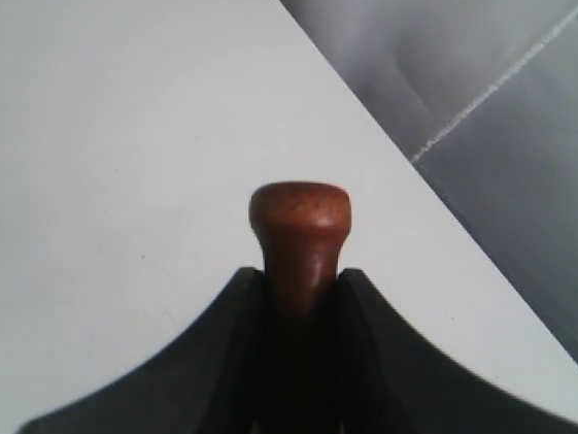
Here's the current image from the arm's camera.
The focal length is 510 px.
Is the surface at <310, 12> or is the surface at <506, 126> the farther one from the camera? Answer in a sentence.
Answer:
The surface at <310, 12> lies farther out.
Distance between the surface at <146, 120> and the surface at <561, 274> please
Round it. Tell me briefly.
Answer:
~16 in
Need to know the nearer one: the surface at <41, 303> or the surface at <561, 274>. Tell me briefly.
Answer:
Should be the surface at <41, 303>.
